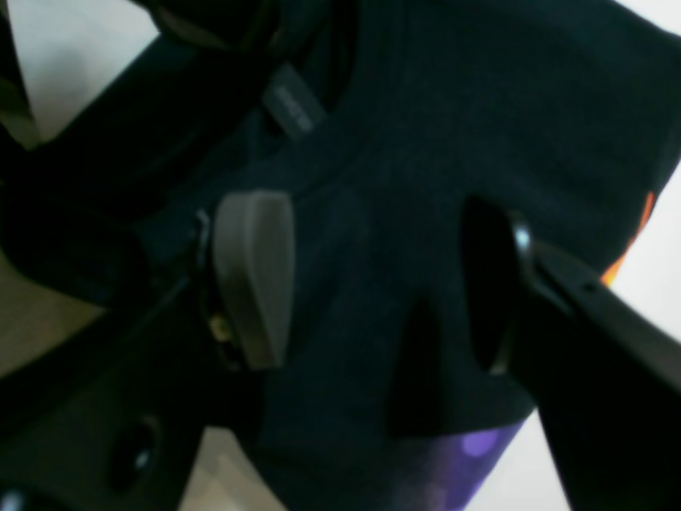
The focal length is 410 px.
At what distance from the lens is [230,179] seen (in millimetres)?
187

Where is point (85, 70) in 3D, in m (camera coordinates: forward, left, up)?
(0.222, 0.130, 0.095)

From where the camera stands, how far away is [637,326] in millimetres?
62

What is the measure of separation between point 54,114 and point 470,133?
205 mm

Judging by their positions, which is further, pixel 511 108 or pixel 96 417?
pixel 511 108

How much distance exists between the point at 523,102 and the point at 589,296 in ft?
0.46

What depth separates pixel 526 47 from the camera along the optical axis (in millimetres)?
181

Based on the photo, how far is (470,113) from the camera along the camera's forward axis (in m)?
0.18

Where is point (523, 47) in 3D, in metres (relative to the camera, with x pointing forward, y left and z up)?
(0.181, -0.084, 0.095)

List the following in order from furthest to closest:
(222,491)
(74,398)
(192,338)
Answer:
(222,491) > (192,338) > (74,398)

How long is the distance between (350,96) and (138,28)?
127mm

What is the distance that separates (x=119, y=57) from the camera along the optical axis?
0.22 meters

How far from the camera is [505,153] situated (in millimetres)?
177

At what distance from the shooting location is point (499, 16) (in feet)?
0.60

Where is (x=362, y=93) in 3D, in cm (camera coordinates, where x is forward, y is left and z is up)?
(18.7, -1.1, 7.4)

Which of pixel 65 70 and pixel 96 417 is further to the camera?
pixel 65 70

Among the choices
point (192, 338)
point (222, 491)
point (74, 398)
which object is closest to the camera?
point (74, 398)

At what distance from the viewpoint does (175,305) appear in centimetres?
7.9

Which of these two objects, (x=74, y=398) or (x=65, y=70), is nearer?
(x=74, y=398)

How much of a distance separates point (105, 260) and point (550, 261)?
0.16 metres

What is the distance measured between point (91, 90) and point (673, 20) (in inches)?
12.02

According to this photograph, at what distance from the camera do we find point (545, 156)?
0.17 m

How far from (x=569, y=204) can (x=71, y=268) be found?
20.8 cm
